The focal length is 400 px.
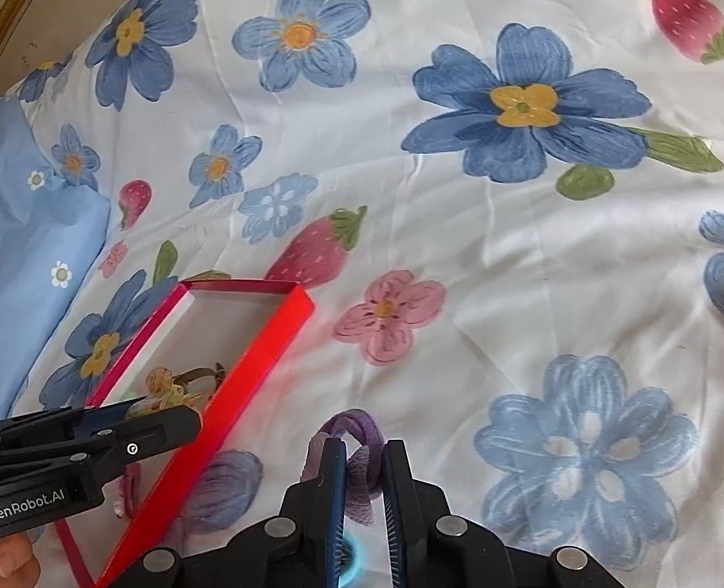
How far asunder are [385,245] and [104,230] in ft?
2.172

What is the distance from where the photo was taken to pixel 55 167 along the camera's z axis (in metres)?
0.679

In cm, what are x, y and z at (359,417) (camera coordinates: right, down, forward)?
(-0.1, 4.4, 13.9)

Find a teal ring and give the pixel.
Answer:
(352, 557)

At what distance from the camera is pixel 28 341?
527 millimetres

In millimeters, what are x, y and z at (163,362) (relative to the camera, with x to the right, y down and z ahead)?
(-207, 66, 373)

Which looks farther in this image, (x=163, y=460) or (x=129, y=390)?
(x=129, y=390)

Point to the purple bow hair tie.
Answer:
(353, 467)

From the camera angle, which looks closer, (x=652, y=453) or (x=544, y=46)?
(x=652, y=453)

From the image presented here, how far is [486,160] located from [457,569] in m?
0.365

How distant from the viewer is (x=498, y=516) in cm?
14.8

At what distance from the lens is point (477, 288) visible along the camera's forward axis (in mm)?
249

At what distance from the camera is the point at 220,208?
508 millimetres

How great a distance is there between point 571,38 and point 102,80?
2.354ft

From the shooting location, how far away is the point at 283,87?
48.1 cm

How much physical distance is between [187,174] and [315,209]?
0.981ft

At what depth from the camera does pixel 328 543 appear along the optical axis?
0.067 meters

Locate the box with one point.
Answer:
(248, 383)

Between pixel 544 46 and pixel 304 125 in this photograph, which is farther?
pixel 304 125

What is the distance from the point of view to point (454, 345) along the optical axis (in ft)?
0.749
